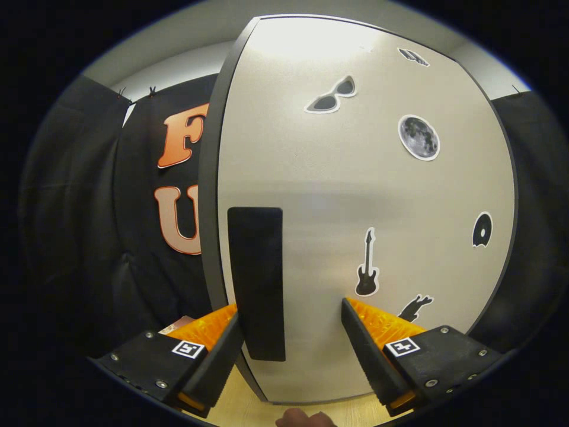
In this picture, how far from the camera is the surface at (158,147)?
666mm
How far does the camera sit from the surface at (190,182)?
645mm
How far is the surface at (188,199) from where the picture was taken?
647mm
Distance of the surface at (190,182) relative to the surface at (158,147)?
286mm
Range to the surface at (184,228)?
654mm
